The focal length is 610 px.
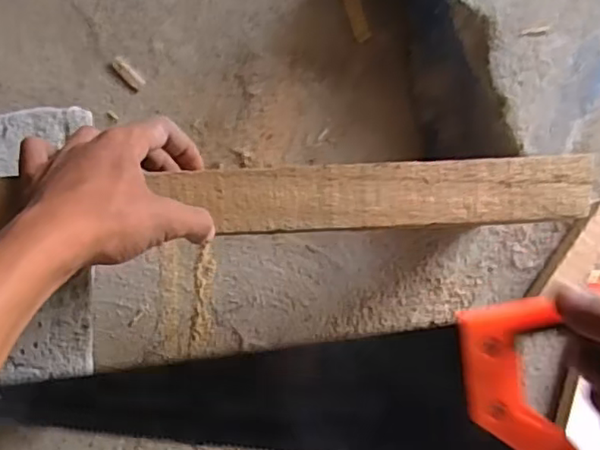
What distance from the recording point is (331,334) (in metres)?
0.528

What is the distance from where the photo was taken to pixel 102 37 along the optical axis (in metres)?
0.515

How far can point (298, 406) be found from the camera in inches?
30.51

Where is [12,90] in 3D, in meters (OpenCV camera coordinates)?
(-0.240, -0.111, 0.491)

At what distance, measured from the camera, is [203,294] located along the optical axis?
503 millimetres

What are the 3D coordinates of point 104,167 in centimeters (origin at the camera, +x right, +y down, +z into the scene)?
(-10.8, -3.1, 32.7)

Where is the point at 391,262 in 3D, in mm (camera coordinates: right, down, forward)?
(72, 37, 550)

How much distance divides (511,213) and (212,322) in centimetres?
23.1

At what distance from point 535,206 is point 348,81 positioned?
0.192 metres

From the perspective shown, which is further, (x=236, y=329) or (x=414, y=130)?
(x=414, y=130)

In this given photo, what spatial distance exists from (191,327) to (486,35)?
311 millimetres

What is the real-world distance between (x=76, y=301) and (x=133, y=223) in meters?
0.124

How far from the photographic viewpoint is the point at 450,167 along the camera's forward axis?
451 mm

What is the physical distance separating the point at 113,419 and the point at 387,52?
0.507 metres

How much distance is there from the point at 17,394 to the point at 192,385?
224 millimetres

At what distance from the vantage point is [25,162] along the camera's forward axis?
14.31 inches

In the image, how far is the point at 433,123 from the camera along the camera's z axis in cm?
56.3

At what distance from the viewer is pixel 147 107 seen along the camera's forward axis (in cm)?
51.8

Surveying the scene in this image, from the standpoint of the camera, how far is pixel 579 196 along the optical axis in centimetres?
46.8
